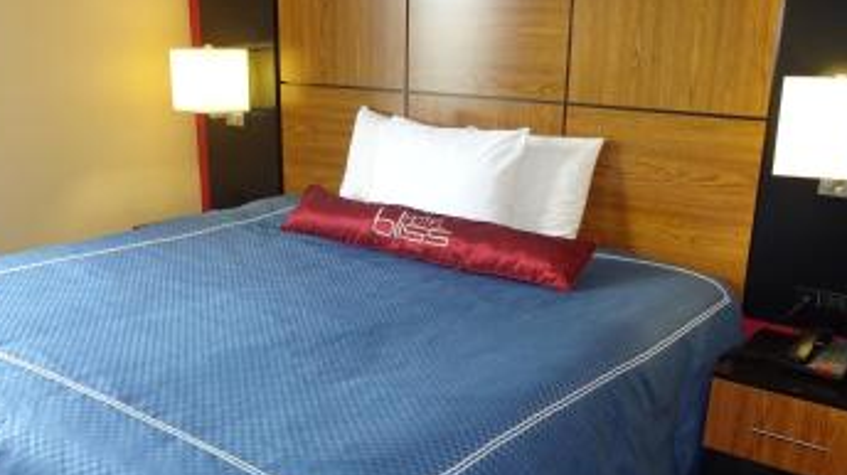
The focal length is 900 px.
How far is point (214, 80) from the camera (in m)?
3.438
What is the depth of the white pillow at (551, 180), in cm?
273.6
